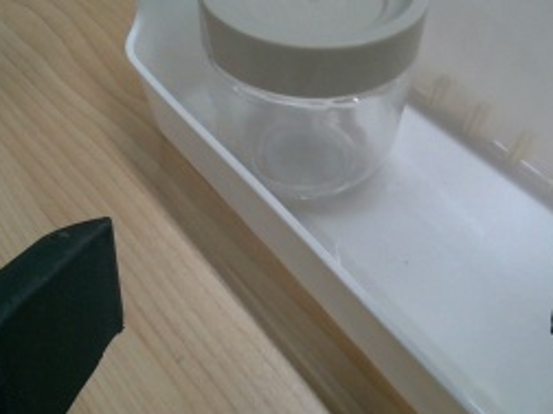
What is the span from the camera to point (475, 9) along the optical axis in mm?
213

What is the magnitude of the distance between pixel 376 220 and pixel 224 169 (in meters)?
0.07

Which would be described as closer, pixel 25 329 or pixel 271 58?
pixel 25 329

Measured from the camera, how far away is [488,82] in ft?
0.73

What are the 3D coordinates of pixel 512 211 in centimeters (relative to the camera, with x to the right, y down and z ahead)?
(10.7, 0.2, 21.2)

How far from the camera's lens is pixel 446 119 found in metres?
0.24

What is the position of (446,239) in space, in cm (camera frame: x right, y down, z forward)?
(7.4, 1.4, 20.3)

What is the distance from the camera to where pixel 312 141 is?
173 millimetres

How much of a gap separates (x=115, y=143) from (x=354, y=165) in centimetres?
12.3

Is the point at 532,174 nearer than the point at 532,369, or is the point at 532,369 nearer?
the point at 532,369

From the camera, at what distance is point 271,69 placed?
0.15m

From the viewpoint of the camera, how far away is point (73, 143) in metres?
0.24

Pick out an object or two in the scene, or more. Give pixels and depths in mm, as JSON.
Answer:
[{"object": "jar", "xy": [312, 69], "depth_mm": 143}]

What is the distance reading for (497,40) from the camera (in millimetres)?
210

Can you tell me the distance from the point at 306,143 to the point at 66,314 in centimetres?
11.6

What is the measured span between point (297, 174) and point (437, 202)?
0.234 ft

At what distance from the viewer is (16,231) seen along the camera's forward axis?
0.21 m

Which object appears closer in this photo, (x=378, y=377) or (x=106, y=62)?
(x=378, y=377)
